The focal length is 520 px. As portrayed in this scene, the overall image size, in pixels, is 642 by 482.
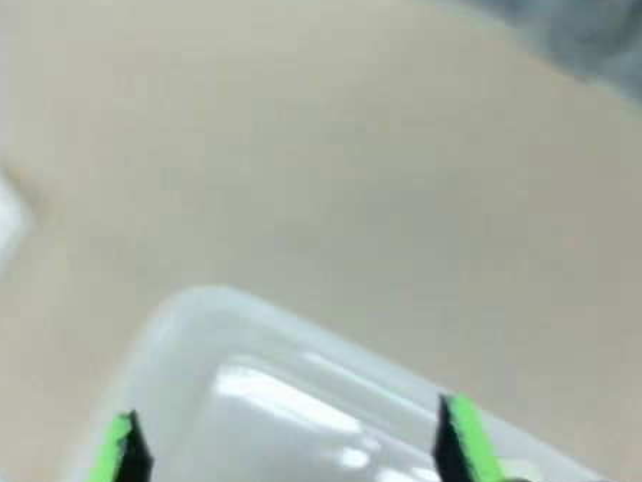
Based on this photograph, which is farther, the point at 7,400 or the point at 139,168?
the point at 139,168

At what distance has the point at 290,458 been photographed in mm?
353

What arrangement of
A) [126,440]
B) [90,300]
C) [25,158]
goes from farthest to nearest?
[25,158]
[90,300]
[126,440]

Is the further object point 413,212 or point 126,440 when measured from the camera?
point 413,212

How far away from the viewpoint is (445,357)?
37.9 cm

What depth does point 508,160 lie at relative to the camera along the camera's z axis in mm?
440

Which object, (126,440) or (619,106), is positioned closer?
(126,440)

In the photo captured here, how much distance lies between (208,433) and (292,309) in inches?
4.40

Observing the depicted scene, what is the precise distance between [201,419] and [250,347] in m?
0.065

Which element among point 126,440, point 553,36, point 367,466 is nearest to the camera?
point 126,440

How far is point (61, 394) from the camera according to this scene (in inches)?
14.40

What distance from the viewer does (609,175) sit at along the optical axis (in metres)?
0.439

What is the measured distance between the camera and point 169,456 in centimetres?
35.2

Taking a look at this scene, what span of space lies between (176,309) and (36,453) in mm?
166

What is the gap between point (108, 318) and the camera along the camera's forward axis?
38.7cm

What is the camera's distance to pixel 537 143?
448 mm

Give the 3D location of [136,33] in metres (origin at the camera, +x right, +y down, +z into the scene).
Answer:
(-0.183, -0.216, 0.487)

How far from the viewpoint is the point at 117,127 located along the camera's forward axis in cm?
44.6

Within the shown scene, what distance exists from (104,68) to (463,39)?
14.01 inches

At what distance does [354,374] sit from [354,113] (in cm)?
22.3

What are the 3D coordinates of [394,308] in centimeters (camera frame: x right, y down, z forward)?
(5.6, 5.0, 39.3)

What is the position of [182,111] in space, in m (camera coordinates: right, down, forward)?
(-0.122, -0.118, 0.452)

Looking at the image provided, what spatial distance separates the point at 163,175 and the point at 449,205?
239 millimetres
